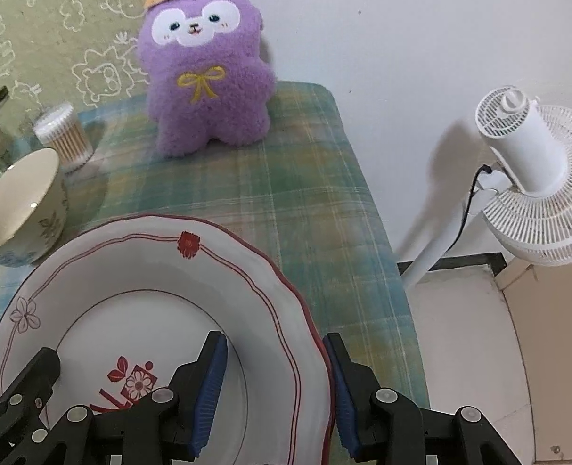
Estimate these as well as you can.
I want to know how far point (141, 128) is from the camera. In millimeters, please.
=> 319 mm
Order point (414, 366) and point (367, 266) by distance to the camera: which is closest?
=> point (414, 366)
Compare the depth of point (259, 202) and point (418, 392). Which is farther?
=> point (259, 202)
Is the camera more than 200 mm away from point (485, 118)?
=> yes
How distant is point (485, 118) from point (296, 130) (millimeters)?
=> 266 mm
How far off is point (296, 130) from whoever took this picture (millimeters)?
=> 304 mm
